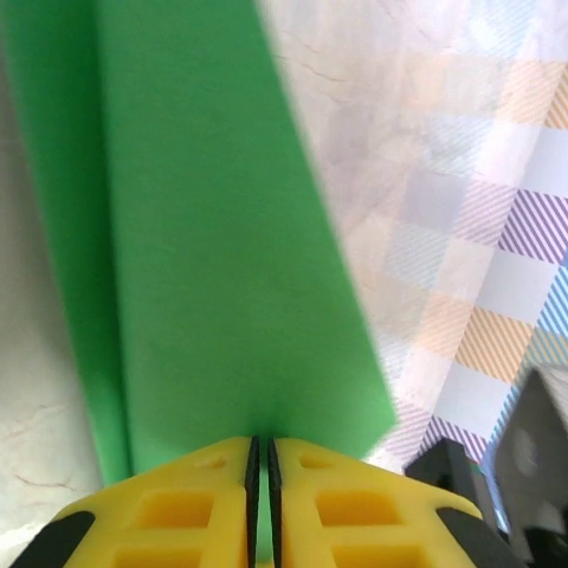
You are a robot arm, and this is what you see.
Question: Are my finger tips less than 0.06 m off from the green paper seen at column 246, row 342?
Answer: yes

